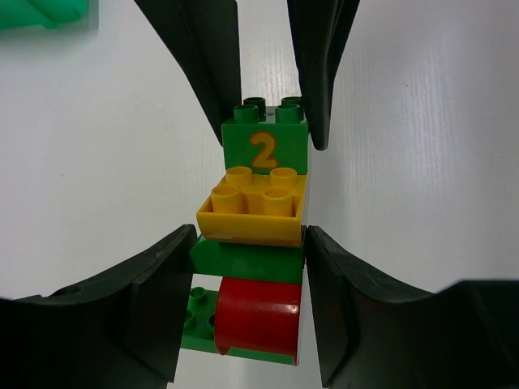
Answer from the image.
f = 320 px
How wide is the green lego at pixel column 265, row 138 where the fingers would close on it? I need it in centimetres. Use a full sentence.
To grasp the green lego at pixel column 265, row 138, the gripper must open about 3.2 cm.
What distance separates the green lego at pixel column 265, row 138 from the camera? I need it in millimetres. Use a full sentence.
In camera coordinates, the green lego at pixel column 265, row 138 has a depth of 117 mm.
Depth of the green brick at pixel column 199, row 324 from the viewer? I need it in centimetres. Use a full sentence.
The camera sees the green brick at pixel column 199, row 324 at a depth of 15.0 cm.
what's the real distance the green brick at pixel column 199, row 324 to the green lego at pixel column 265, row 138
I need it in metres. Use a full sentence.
The estimated distance from the green lego at pixel column 265, row 138 to the green brick at pixel column 199, row 324 is 0.094 m.
